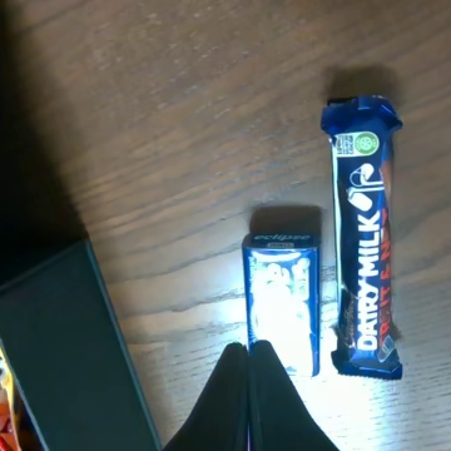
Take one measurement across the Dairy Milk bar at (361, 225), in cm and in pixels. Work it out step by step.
True span: about 14.1 cm
Edges: (361, 95), (362, 375)
Span in the image = sqrt((362 - 361)^2 + (375 - 95)^2) = 280 px
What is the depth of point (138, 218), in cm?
23.5
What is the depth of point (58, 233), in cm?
24.8
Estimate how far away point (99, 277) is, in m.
0.251
